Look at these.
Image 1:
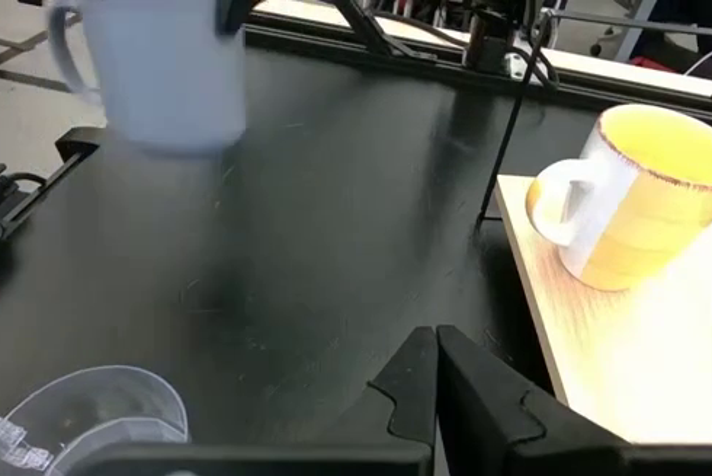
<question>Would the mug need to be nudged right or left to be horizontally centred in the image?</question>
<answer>left</answer>
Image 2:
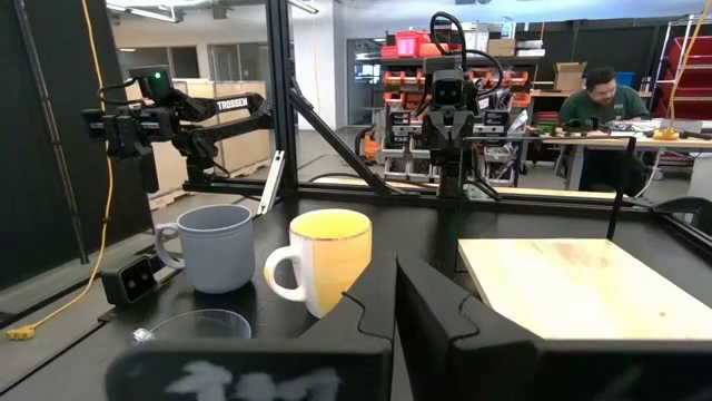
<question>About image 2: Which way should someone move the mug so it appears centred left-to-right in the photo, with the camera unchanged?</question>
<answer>right</answer>
